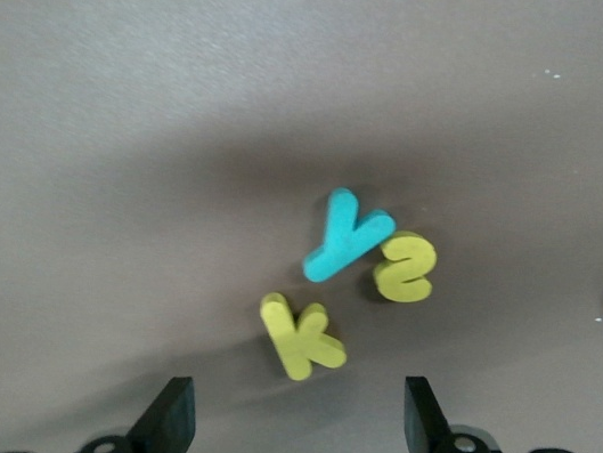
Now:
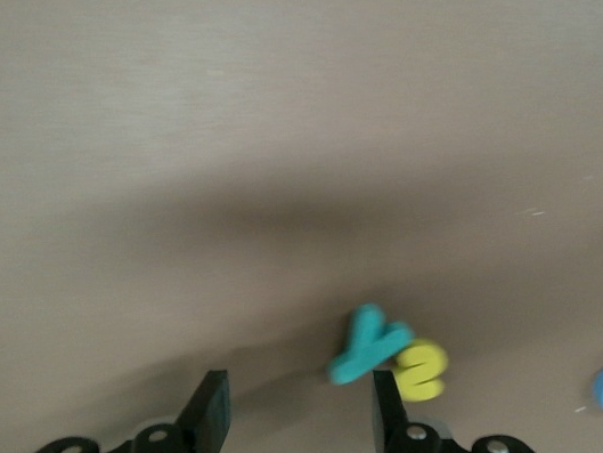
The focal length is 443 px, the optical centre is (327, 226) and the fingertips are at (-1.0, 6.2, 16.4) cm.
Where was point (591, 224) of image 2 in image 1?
out of view
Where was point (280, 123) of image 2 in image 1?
out of view
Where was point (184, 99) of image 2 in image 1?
out of view
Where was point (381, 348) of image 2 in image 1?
[361, 238]
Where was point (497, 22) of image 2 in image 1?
out of view
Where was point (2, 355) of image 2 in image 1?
out of view
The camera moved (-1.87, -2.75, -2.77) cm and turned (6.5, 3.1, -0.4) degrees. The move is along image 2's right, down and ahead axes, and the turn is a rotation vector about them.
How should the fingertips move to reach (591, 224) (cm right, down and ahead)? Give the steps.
Match in image 1: out of view, so can't triangulate
Depth by eye: about 19.1 cm
Right of the camera = (x - centre x) * depth / focal length = (591 - 327) * 19.1 / 443 = 11.4 cm
Down from the camera = (y - centre y) * depth / focal length = (224 - 226) * 19.1 / 443 = -0.1 cm
From the fingertips = (right, down, depth) - fingertips = (11.4, -0.1, 19.1) - (-1.0, 6.2, 16.4) = (12.4, -6.3, 2.7) cm
Would the fingertips close on that exact spot? no
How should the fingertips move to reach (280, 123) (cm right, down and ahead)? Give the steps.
Match in image 1: out of view, so can't triangulate
Depth by eye: about 16.3 cm
Right of the camera = (x - centre x) * depth / focal length = (280 - 327) * 16.3 / 443 = -1.7 cm
Down from the camera = (y - centre y) * depth / focal length = (123 - 226) * 16.3 / 443 = -3.8 cm
From the fingertips = (right, down, depth) - fingertips = (-1.7, -3.8, 16.3) - (-1.0, 6.2, 16.4) = (-0.7, -10.0, -0.1) cm
Would the fingertips close on that exact spot? no
